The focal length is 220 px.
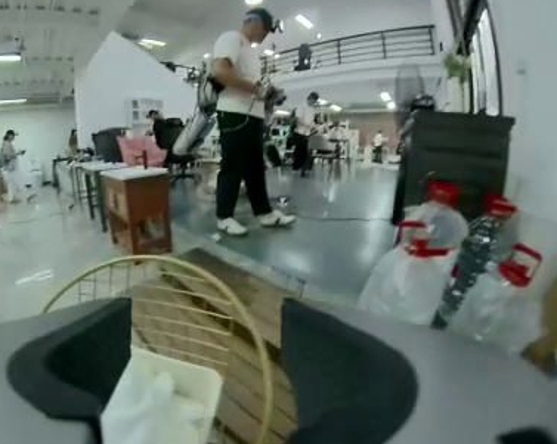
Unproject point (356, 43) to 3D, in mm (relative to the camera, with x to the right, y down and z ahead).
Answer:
(2451, -4600, 5099)

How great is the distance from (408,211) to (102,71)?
539.3cm

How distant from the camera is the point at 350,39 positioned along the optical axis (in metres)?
5.066

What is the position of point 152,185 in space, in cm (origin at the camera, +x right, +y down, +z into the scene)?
(-99.8, -28.7, 157.8)

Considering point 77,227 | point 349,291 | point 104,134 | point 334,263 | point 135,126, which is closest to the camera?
point 349,291

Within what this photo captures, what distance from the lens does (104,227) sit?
2110 mm

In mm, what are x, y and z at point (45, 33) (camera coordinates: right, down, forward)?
(-3058, -2683, 1270)

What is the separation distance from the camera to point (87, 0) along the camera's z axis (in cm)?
116.4

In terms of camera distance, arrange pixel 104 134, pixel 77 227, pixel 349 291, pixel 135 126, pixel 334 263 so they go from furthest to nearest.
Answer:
pixel 135 126 → pixel 104 134 → pixel 77 227 → pixel 334 263 → pixel 349 291

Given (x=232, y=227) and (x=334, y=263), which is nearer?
(x=334, y=263)

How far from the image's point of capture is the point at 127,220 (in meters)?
1.480

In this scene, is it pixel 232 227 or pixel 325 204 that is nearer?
pixel 232 227

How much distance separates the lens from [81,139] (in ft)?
9.523

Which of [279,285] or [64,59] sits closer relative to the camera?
[279,285]

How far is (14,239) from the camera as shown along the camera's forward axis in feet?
4.889

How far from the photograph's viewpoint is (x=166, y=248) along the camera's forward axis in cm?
180.1

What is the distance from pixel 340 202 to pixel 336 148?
1696 mm

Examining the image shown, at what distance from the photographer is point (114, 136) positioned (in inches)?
113.35

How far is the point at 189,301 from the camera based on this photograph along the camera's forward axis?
116.9 centimetres

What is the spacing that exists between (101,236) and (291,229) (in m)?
2.051

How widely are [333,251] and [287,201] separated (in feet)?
3.730

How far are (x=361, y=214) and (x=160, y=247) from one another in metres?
1.962

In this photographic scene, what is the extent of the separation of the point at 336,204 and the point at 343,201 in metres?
0.174
